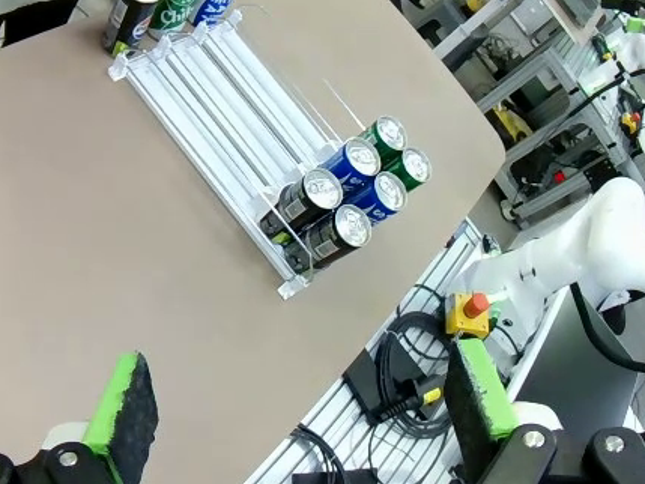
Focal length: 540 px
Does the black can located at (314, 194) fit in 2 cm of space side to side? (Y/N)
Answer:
N
